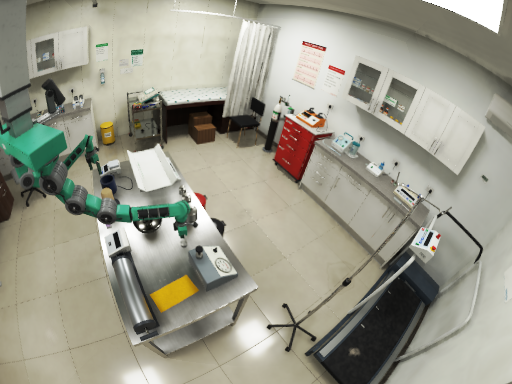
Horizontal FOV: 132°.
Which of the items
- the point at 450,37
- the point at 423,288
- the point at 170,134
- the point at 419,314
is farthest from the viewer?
the point at 170,134

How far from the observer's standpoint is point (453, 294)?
158.7 cm

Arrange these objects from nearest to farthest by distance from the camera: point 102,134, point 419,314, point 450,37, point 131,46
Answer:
point 450,37, point 419,314, point 131,46, point 102,134

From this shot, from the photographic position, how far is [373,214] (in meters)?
2.40

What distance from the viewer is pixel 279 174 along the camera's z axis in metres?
3.58

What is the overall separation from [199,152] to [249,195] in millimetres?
1254

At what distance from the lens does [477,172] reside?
1.57m

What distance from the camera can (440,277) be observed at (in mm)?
2123

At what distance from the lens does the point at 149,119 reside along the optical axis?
3.62m

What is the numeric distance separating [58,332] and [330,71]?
4492mm

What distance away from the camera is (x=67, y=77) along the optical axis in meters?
2.30

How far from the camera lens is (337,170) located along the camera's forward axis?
2685 mm

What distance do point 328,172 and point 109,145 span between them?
3645mm

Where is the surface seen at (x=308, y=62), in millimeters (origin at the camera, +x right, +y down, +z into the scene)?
(834, -2057, 3046)

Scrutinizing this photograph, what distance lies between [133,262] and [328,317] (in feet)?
6.04

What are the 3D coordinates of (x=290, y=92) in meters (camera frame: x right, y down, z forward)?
(0.599, -1.726, 3.556)

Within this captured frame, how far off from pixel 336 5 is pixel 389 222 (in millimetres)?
2802

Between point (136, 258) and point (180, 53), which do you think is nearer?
point (136, 258)

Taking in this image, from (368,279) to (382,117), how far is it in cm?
192.3

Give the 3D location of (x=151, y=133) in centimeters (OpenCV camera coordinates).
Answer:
(-169.9, -95.1, 325.0)

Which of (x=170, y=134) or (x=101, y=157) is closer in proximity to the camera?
(x=101, y=157)

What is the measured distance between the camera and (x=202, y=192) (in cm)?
290.4

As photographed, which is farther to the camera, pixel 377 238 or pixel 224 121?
pixel 224 121
